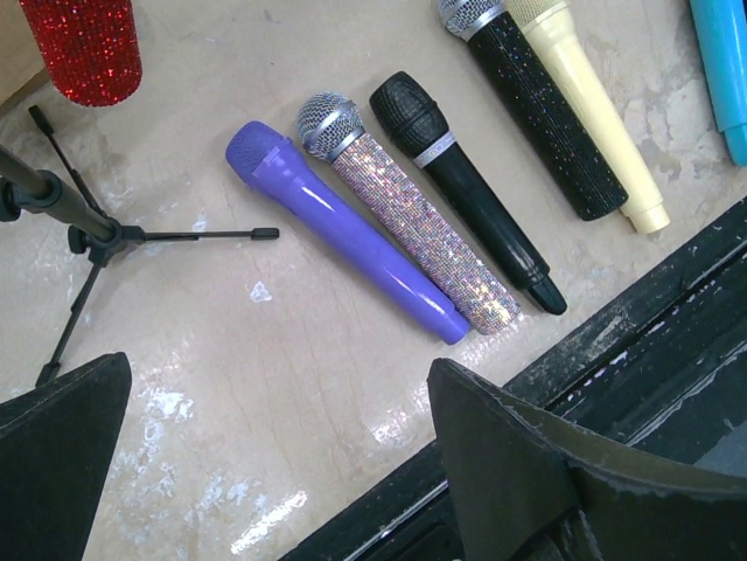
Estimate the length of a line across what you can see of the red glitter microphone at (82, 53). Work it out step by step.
Real size ~ 3.7 cm
Edges: (41, 53), (138, 53)
Apparent size = 138 - 41 = 97 px
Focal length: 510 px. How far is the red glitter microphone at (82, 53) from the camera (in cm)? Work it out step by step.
Depth = focal length * real size / apparent size = 510 * 3.7 / 97 = 19.5 cm
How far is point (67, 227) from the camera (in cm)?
39.1
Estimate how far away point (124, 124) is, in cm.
40.2
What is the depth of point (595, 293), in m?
0.44
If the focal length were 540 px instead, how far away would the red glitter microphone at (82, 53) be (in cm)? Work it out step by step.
Depth = focal length * real size / apparent size = 540 * 3.7 / 97 = 20.6 cm
